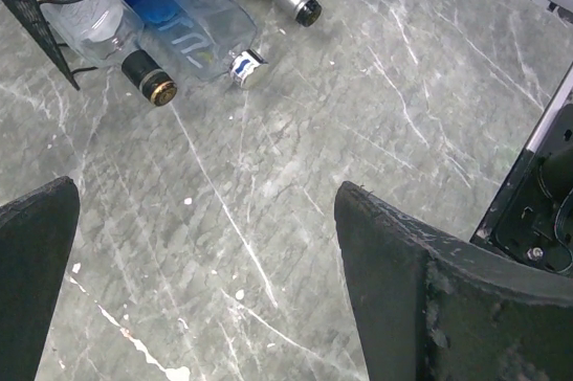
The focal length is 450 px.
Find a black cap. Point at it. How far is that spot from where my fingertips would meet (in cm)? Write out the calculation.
Where the fingertips would meet: pixel (205, 185), depth ≈ 14.9 cm
Black cap: pixel (140, 67), depth ≈ 40.7 cm
Forward = object depth - fingertip depth = 40.7 - 14.9 = 25.8 cm
Right of the fingertips ≈ -6.9 cm
Down from the fingertips ≈ -7.6 cm
Distance = sqrt(forward^2 + right^2 + down^2) = sqrt(25.8^2 + (-6.9)^2 + (-7.6)^2) = 27.8 cm
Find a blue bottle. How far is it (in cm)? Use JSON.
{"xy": [201, 25], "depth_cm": 41.4}
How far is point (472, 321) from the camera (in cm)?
7.0
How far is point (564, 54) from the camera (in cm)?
52.7
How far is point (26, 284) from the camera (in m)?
0.107
